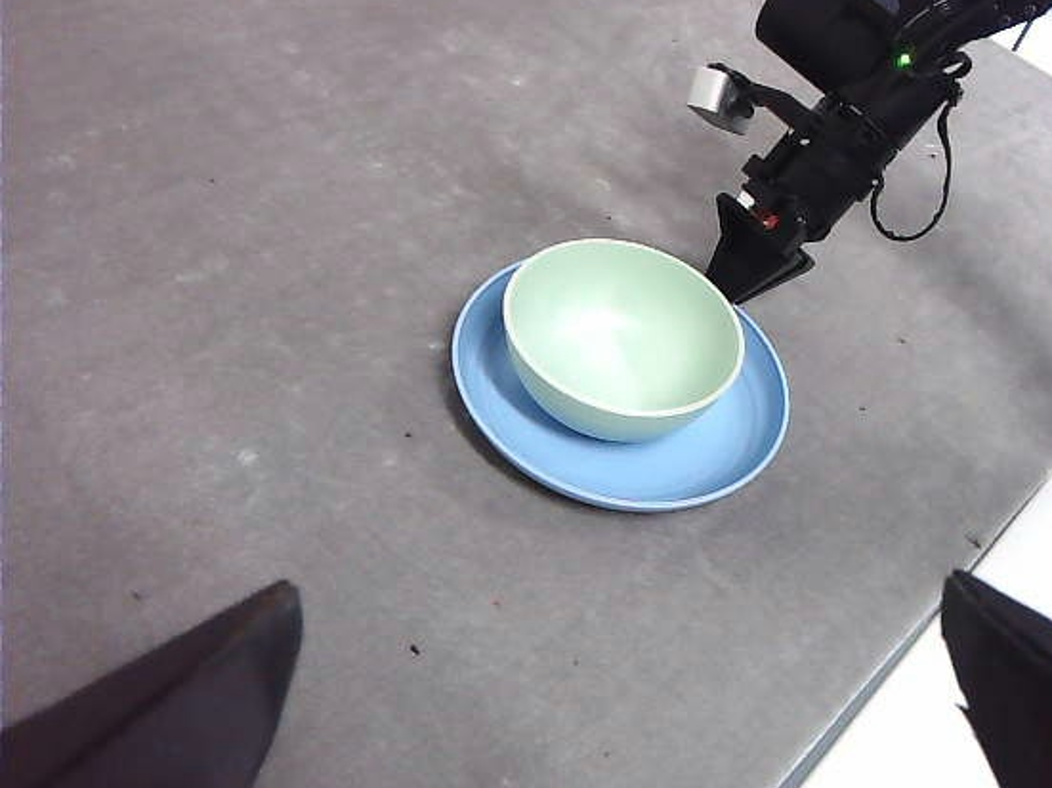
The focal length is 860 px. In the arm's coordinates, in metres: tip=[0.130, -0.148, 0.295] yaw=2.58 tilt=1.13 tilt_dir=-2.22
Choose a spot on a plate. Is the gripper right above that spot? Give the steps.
Plate: pixel (631, 481)
Going straight down, the gripper lands: below the image
Gap right in the image ~ 0.048 m
Gap up in the image ~ 0.229 m
Image right, in the arm's axes = (cos(yaw), sin(yaw)) = (cos(2.58), sin(2.58)) = (-0.846, 0.533)
Image up, in the arm's axes = (-sin(yaw), cos(yaw)) = (-0.533, -0.846)
Move = gap right * image right + gap up * image up = 0.048 * (-0.846, 0.533) + 0.229 * (-0.533, -0.846) = (-0.163, -0.168) m
Goal = tip + move = (0.130, -0.148) + (-0.163, -0.168) = (-0.033, -0.316) m
Distance to move = sqrt((-0.163)**2 + (-0.168)**2) = 0.234 m
Lined up (within 0.02 m)? 0.234 >= 0.02, so no
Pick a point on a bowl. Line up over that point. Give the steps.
Bowl: pixel (623, 338)
Going straight down, the gripper lands: below the image
Gap right in the image ~ 0.044 m
Gap up in the image ~ 0.338 m
Image right, in the arm's axes = (cos(yaw), sin(yaw)) = (cos(2.58), sin(2.58)) = (-0.846, 0.533)
Image up, in the arm's axes = (-sin(yaw), cos(yaw)) = (-0.533, -0.846)
Move = gap right * image right + gap up * image up = 0.044 * (-0.846, 0.533) + 0.338 * (-0.533, -0.846) = (-0.217, -0.262) m
Goal = tip + move = (0.130, -0.148) + (-0.217, -0.262) = (-0.087, -0.410) m
Distance to move = sqrt((-0.217)**2 + (-0.262)**2) = 0.340 m
Lined up before moving (within 0.02 m)? 0.340 >= 0.02, so no
